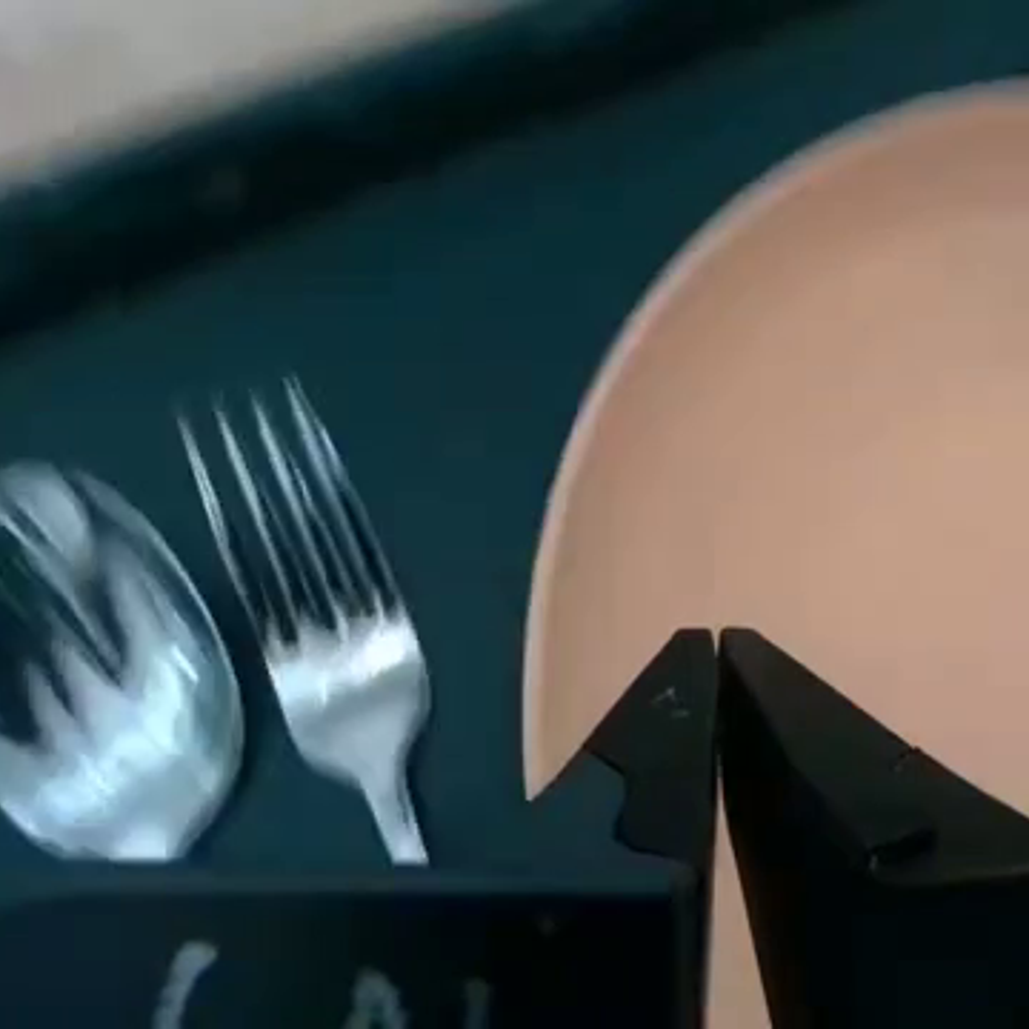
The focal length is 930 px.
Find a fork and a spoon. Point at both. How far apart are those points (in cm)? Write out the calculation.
Fork: pixel (315, 581), depth ≈ 16.7 cm
Spoon: pixel (87, 673), depth ≈ 15.1 cm
Gap across the image ≈ 3.6 cm
Depth gap = 16.7 − 15.1 = 1.6 cm
Distance = √(gap across the image² + depth gap²) = √(3.6² + 1.6²) = 3.9 cm
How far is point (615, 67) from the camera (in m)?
0.21
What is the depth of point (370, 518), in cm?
17.3
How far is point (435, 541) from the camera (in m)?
0.17
